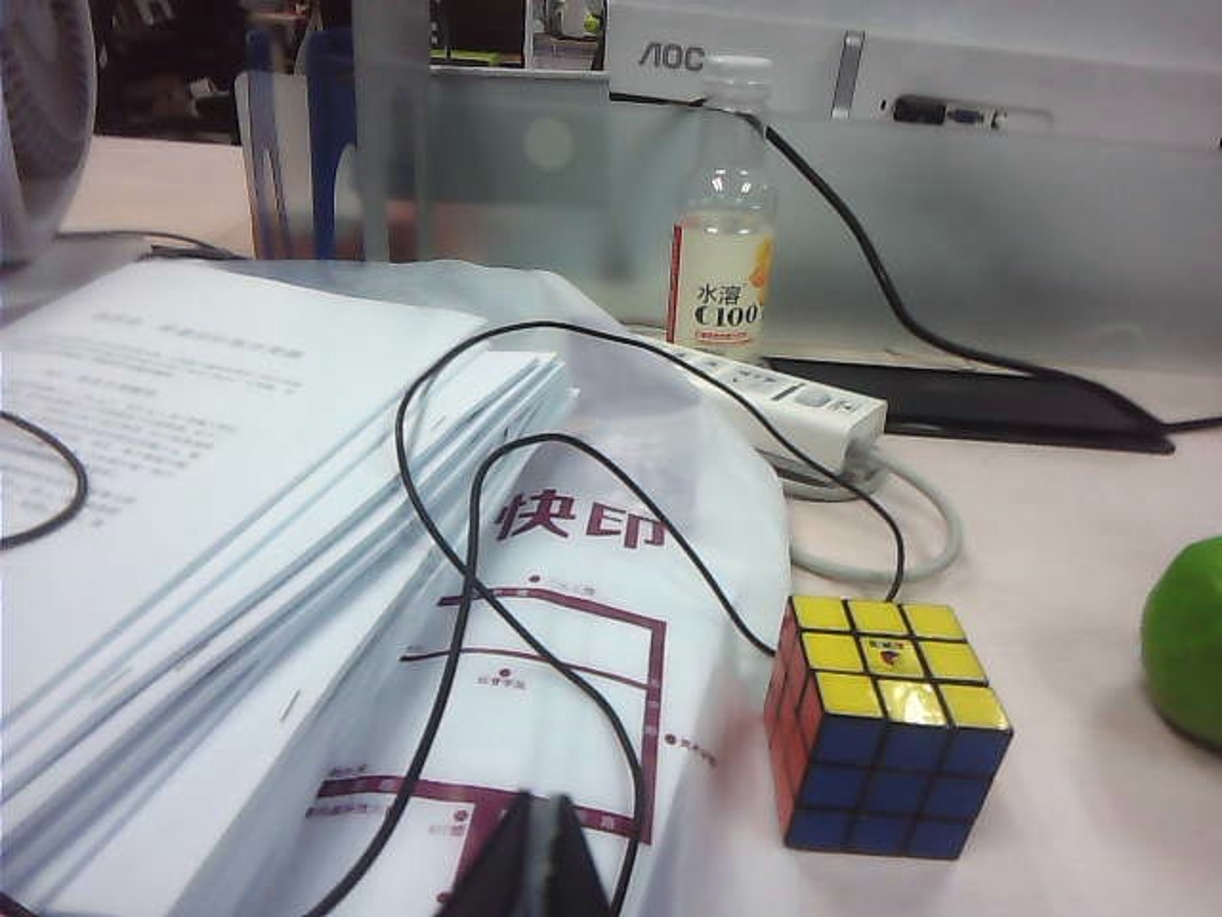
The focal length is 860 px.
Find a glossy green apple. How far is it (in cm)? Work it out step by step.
Pixel: (1180, 621)
Edge pixels: (1181, 553), (1181, 728)
Apparent span = 728 - 553 = 175 px
Real span: about 6.6 cm
Distance = focal length * real span / apparent span = 860 * 6.6 / 175 = 32.4 cm
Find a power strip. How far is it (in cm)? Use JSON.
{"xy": [833, 425], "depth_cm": 45.5}
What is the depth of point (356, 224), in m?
0.491
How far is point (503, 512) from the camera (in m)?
0.371
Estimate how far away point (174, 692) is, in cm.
21.6
